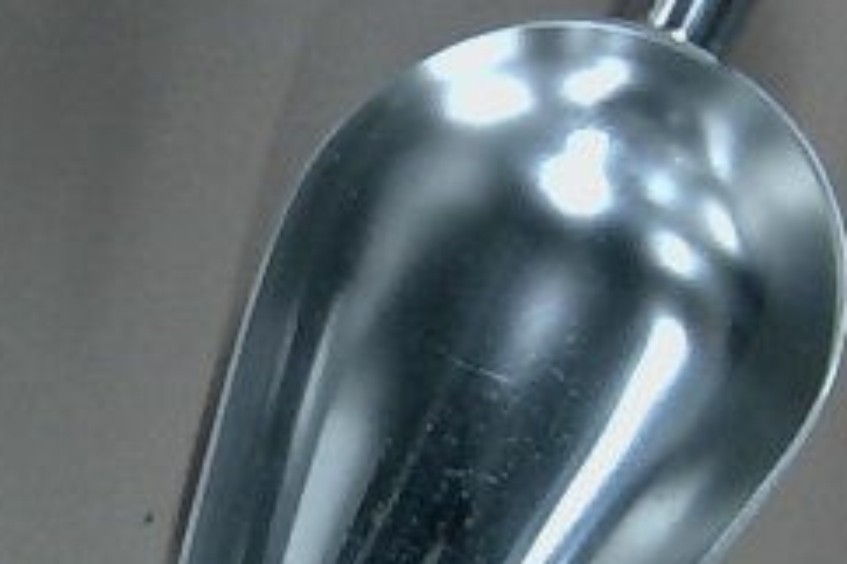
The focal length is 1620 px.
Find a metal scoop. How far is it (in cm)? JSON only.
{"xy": [544, 324], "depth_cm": 27.9}
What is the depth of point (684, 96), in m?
0.262
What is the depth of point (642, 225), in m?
0.273
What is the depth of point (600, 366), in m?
0.280
